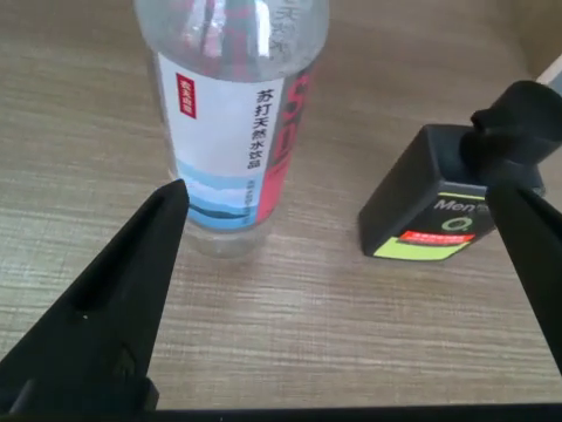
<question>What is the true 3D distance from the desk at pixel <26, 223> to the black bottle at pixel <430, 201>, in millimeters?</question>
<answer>212</answer>
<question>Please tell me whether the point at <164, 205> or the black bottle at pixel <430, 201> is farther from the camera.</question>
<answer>black bottle at pixel <430, 201></answer>
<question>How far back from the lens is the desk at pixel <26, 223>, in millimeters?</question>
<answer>215</answer>
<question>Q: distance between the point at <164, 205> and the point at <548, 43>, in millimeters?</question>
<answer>369</answer>
